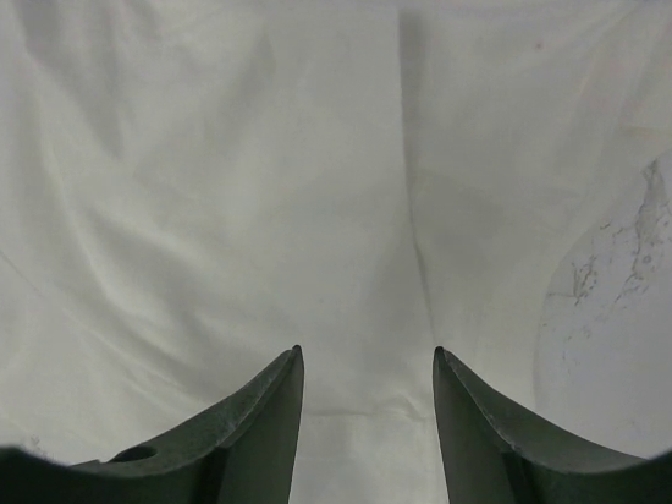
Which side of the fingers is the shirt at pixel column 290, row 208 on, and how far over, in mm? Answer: 32 to the left
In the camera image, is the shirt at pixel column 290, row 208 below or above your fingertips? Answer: above
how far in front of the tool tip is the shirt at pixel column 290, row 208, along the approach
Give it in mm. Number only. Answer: 76
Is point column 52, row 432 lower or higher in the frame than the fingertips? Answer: lower
